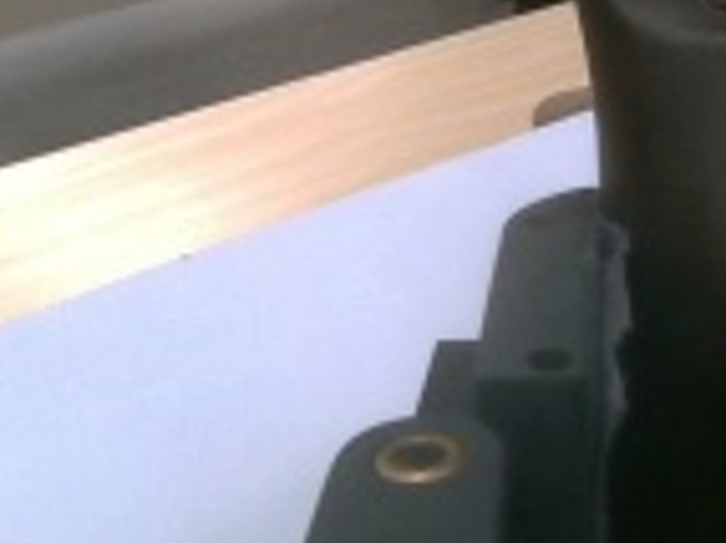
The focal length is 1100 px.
Now determine: the spot at pixel x=718, y=504 or the spot at pixel x=317, y=342, which is farther from the camera?
That would be the spot at pixel x=317, y=342.
Now determine: the black plastic comb near x=713, y=372 or the spot at pixel x=281, y=195, which is farther from the camera?
That would be the spot at pixel x=281, y=195.
Now determine: the spot at pixel x=114, y=286 or the spot at pixel x=2, y=68, which is farther from the camera?
That would be the spot at pixel x=2, y=68.
Now determine: the spot at pixel x=337, y=159 or the spot at pixel x=165, y=332, which is farther from the camera?
That would be the spot at pixel x=337, y=159.
